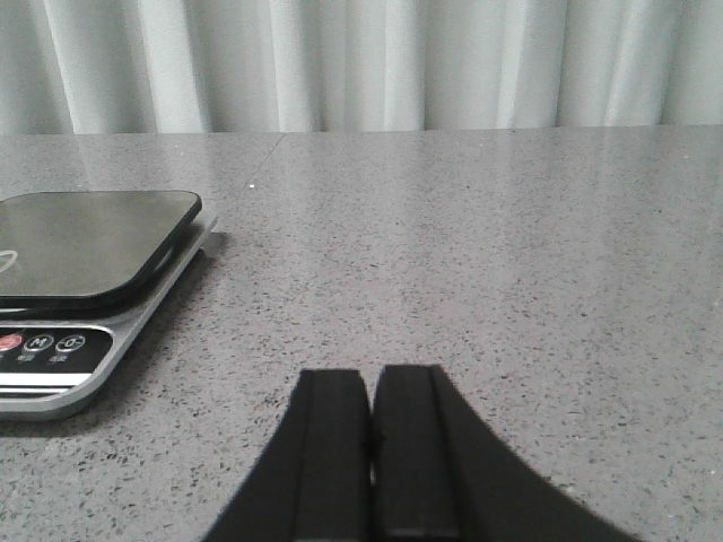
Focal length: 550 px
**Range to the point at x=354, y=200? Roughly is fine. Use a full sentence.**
In this image, the depth of the point at x=354, y=200 is roughly 47 centimeters.

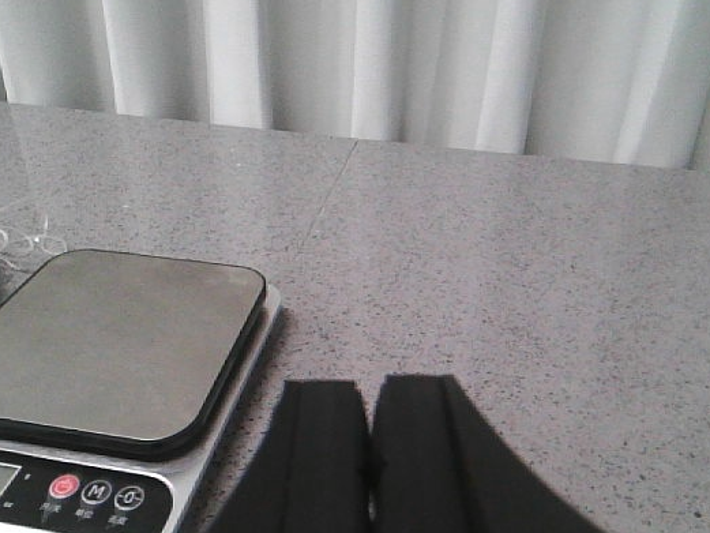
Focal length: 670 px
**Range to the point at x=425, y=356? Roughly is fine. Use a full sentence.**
In this image, the depth of the point at x=425, y=356 is roughly 40 centimeters.

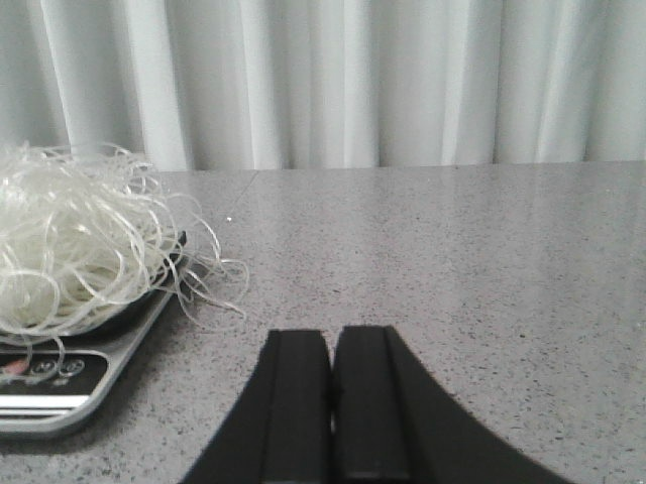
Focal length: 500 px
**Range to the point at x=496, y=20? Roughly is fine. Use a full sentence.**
In this image, the depth of the point at x=496, y=20 is roughly 64 centimeters.

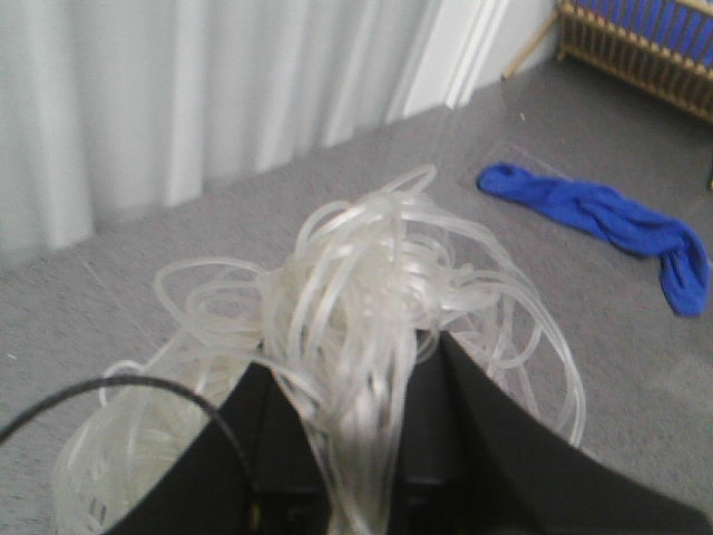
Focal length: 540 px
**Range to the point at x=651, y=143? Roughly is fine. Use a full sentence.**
In this image, the depth of the point at x=651, y=143 is roughly 113 centimeters.

